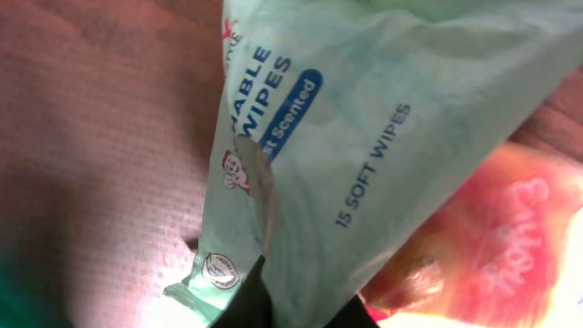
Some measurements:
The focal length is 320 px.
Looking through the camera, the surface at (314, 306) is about 67 millimeters away.
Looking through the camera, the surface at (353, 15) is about 85 millimeters away.
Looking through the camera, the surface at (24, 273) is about 122 millimeters away.
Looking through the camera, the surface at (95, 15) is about 104 millimeters away.
